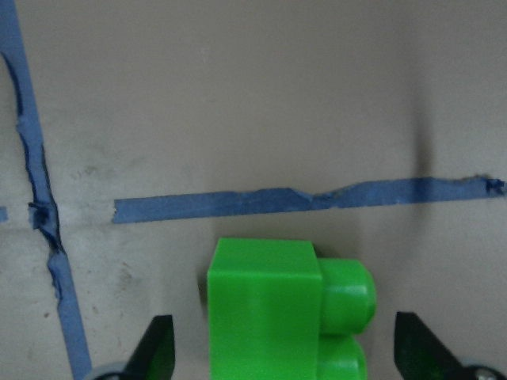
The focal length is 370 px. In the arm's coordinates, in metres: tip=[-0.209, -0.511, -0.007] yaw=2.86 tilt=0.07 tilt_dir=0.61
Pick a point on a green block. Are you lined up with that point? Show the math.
Green block: pixel (277, 312)
Going straight down, the gripper lands at: (282, 322)
Offset right in the picture ≈ -0.003 m
Offset up in the picture ≈ 0.023 m
Picture right, in the arm's axes = (cos(yaw), sin(yaw)) = (cos(2.86), sin(2.86)) = (-0.961, 0.278)
Picture up, in the arm's axes = (-sin(yaw), cos(yaw)) = (-0.278, -0.961)
Move = offset right × picture right + offset up × picture up = -0.003 × (-0.961, 0.278) + 0.023 × (-0.278, -0.961) = (-0.004, -0.023) m
New position = tip + move = (-0.209, -0.511) + (-0.004, -0.023) = (-0.213, -0.534) m
Length of the move = √((-0.004)² + (-0.023)²) = 0.023 m
Lined up (within 0.02 m)? 0.023 ≥ 0.02, so no
